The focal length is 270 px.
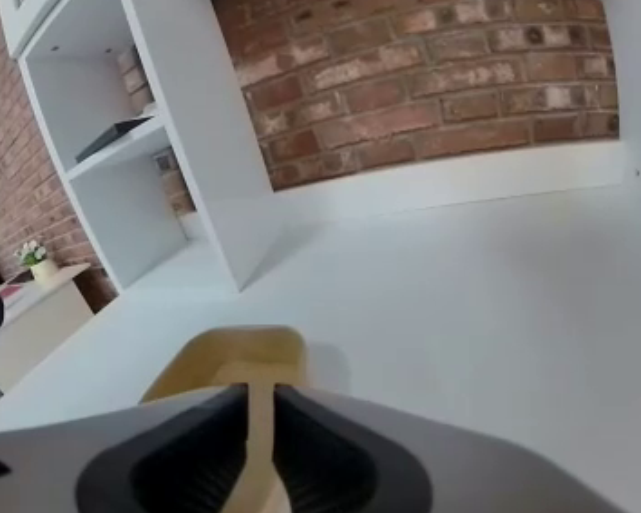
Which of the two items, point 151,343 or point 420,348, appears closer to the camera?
point 420,348

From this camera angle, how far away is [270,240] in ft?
1.627

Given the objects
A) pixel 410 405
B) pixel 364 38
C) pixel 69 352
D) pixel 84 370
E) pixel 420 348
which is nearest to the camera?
pixel 410 405

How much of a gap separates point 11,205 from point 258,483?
172.9cm

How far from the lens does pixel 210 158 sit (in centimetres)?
33.6

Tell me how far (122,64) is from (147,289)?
1.992ft

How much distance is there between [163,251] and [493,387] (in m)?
0.621

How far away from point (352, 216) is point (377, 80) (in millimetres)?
273

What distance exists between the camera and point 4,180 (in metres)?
0.769

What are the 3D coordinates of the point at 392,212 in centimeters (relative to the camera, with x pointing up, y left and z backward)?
(8.0, -13.4, -51.3)

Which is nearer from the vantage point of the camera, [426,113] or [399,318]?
[399,318]

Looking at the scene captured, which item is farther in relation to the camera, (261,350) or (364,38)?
(364,38)

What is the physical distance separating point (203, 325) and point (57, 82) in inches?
20.53

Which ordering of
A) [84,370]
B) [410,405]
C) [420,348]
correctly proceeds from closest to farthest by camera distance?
[410,405] → [420,348] → [84,370]

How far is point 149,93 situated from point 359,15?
1.723ft

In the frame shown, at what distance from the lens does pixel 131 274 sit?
46.3 centimetres

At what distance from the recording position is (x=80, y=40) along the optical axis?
0.940 ft

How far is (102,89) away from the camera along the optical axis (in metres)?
0.397

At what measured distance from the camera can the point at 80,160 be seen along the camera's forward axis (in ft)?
1.052

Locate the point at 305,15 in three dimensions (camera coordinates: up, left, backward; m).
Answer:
(0.472, 0.006, -0.436)

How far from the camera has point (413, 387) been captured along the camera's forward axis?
20.8 cm

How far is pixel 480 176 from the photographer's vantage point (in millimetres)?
458

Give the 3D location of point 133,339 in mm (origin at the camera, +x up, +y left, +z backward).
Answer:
(-121, 256, -316)
